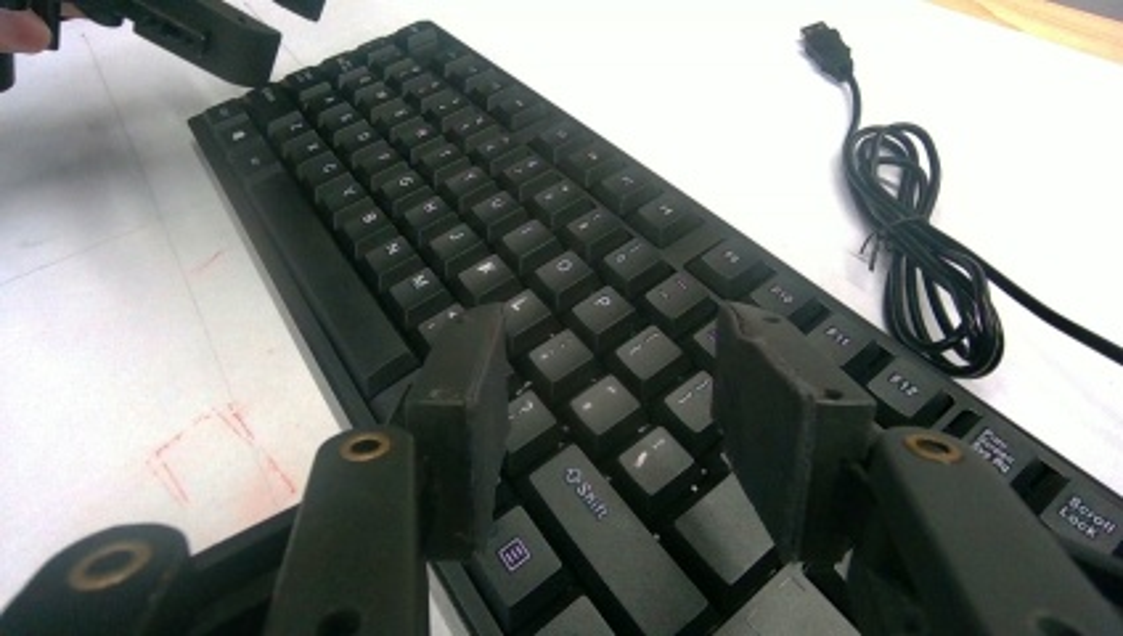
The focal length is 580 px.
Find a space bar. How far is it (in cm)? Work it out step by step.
Pixel: (369, 343)
Edge pixels: (304, 296), (350, 265)
Size in the image = √((350 − 304)² + (296 − 265)²) = 55 px
True size ≈ 1.7 cm
Depth = focal length × true size ÷ size in the image = 580 × 1.7 ÷ 55 = 17.9 cm
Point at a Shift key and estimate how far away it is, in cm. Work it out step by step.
Pixel: (650, 600)
Edge pixels: (580, 579), (643, 526)
Size in the image = √((643 − 580)² + (579 − 526)²) = 82 px
True size ≈ 1.7 cm
Depth = focal length × true size ÷ size in the image = 580 × 1.7 ÷ 82 = 12.0 cm
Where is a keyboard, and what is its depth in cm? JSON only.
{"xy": [435, 200], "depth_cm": 19.9}
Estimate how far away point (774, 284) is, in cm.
16.3
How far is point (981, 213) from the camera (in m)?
0.213
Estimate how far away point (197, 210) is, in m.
0.238
